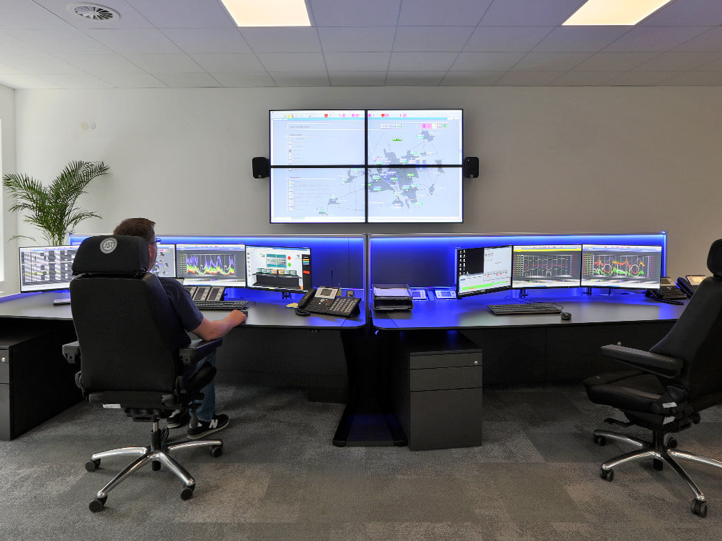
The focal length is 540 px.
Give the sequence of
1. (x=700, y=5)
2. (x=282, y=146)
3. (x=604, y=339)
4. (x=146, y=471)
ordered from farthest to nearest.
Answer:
1. (x=282, y=146)
2. (x=604, y=339)
3. (x=700, y=5)
4. (x=146, y=471)

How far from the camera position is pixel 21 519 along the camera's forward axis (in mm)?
2197

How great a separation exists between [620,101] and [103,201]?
202 inches

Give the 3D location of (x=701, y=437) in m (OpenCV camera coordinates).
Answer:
(1.88, 0.92, 2.96)

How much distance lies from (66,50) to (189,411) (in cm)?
312

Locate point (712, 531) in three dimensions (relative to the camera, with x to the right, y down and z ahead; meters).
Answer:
(1.36, 1.01, 2.07)

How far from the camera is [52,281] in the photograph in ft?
11.5

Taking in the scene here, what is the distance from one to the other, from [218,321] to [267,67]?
2739mm

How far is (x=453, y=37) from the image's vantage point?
12.4 feet

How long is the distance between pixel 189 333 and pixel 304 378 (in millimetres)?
1038

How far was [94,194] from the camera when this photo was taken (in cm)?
536

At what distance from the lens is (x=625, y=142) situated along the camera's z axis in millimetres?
5206

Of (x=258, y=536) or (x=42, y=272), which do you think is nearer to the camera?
(x=258, y=536)

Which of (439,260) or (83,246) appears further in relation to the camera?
(439,260)

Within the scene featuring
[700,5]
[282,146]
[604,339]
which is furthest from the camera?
[282,146]

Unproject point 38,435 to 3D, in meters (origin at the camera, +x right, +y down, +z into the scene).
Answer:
(-1.80, 0.92, 3.04)

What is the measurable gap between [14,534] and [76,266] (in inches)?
41.5

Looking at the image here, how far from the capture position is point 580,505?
227cm

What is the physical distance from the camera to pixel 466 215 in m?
5.26

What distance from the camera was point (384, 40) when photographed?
3.87 m

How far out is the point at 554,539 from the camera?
6.68 feet

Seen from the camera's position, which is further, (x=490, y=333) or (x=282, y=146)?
(x=282, y=146)

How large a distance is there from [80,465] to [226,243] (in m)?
1.55
